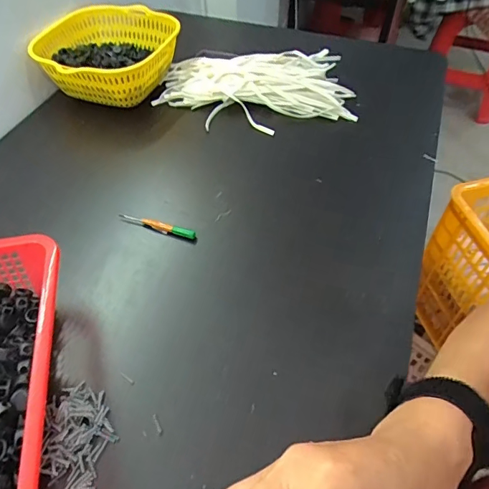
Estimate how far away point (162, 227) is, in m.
0.498
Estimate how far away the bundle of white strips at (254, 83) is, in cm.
67.2
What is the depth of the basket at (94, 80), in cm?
67.3
